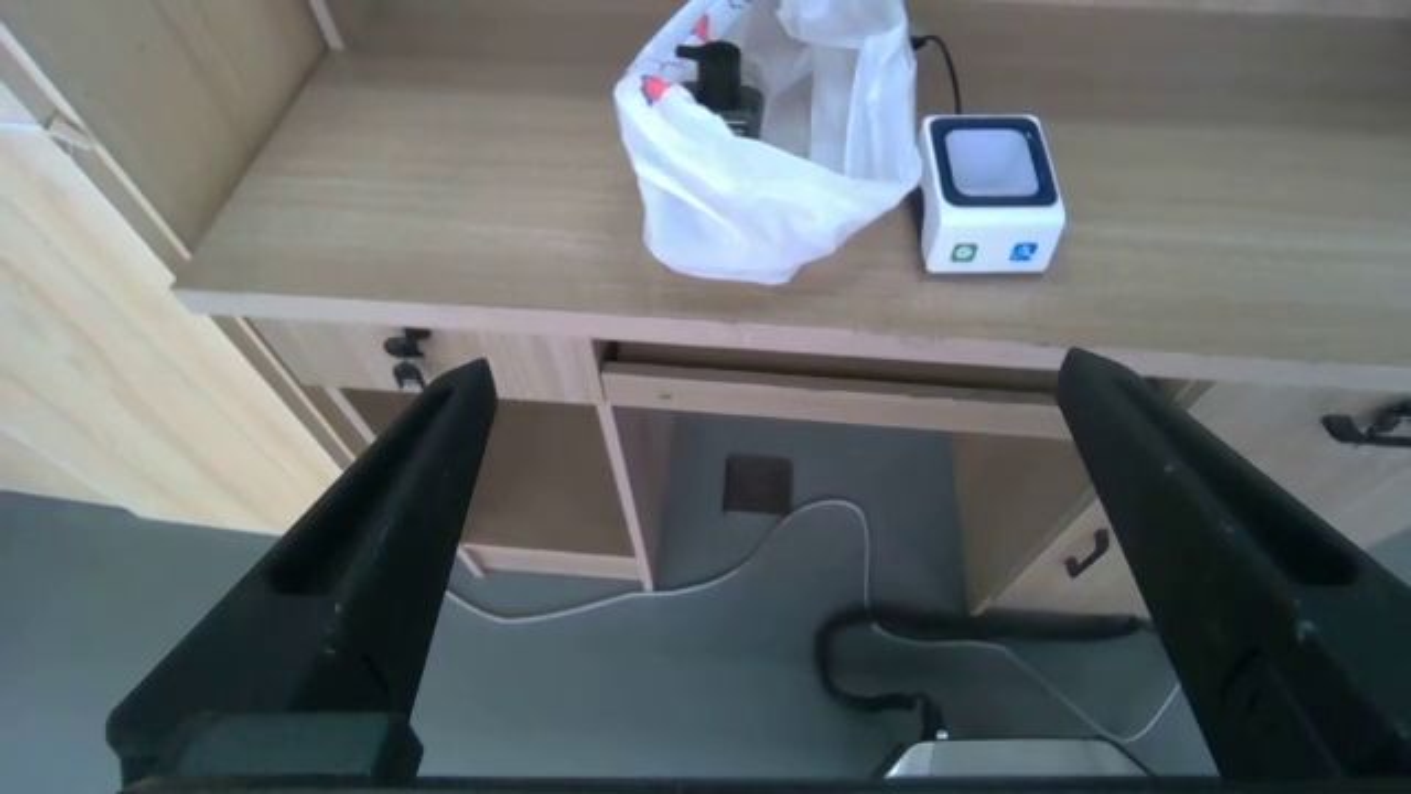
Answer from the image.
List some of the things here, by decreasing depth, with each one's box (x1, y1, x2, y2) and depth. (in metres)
- black cable: [814, 604, 1146, 741], 1.137 m
- white plastic bag: [615, 0, 922, 285], 0.601 m
- white square device: [919, 115, 1065, 273], 0.531 m

